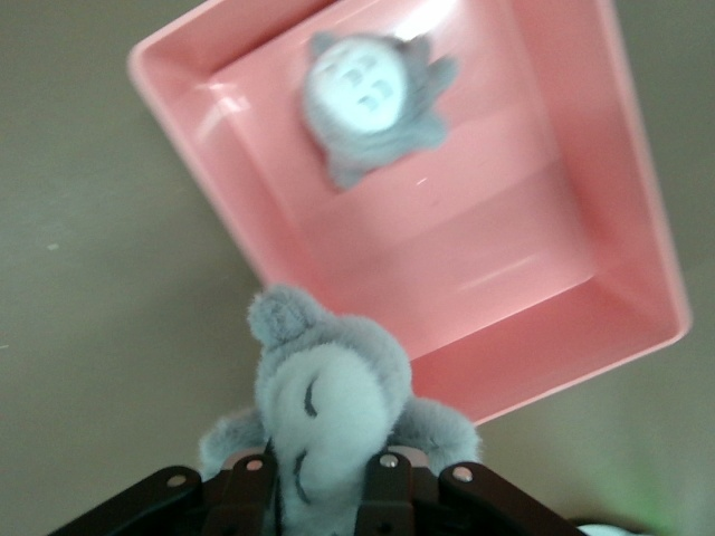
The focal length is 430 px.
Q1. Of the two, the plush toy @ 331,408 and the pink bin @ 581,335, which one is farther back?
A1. The pink bin.

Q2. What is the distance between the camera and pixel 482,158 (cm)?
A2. Approximately 34.6 centimetres.

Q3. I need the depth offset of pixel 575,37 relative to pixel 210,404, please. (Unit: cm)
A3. Approximately -16.9 centimetres.

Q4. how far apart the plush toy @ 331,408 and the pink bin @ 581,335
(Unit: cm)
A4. Approximately 28.6 centimetres.

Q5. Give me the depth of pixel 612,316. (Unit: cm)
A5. Approximately 34.3 centimetres.

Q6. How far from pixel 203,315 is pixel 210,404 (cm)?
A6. Approximately 9.9 centimetres.

